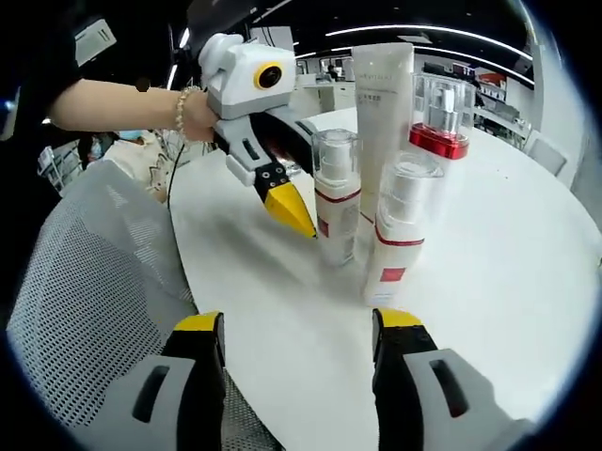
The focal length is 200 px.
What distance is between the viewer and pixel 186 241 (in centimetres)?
25.2

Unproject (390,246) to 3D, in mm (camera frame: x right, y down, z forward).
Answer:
(50, 11, 99)

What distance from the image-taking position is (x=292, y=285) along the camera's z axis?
0.182 meters

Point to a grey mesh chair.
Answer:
(85, 310)

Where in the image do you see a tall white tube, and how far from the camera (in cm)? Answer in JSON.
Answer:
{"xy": [381, 94], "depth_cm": 10.9}

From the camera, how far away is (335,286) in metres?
0.174

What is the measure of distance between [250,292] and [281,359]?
0.239ft

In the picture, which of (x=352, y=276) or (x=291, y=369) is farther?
(x=352, y=276)

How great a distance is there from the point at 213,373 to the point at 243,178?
13.9cm

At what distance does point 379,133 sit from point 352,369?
0.582 feet

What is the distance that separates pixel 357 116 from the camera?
142 millimetres

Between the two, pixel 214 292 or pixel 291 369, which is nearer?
pixel 291 369

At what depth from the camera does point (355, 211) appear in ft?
0.472

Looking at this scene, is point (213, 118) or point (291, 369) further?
point (213, 118)

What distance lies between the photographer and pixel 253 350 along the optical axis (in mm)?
137

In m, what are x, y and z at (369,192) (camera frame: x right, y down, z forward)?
(0.063, -0.031, 0.168)

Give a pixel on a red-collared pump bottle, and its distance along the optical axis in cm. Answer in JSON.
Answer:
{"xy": [440, 113], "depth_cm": 8.0}

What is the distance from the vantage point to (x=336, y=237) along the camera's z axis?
0.505 feet

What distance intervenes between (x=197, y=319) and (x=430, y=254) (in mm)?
217

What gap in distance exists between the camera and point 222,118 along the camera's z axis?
15.5 centimetres
